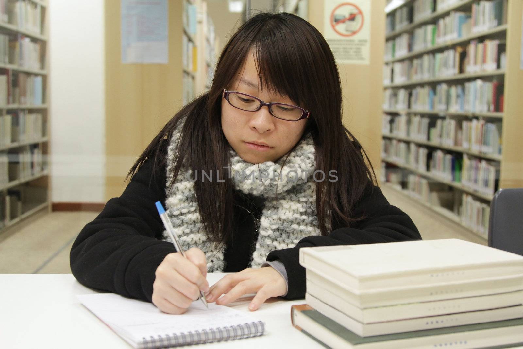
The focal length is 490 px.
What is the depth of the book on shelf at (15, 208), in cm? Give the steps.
Edges: (12, 189), (13, 218)
True size ≈ 18.9 cm
Size in pixels = √((13 − 12)² + (218 − 189)²) = 29 px
Distance from the camera = focal length × true size / size in pixels = 490 × 18.9 / 29 = 319.3 cm
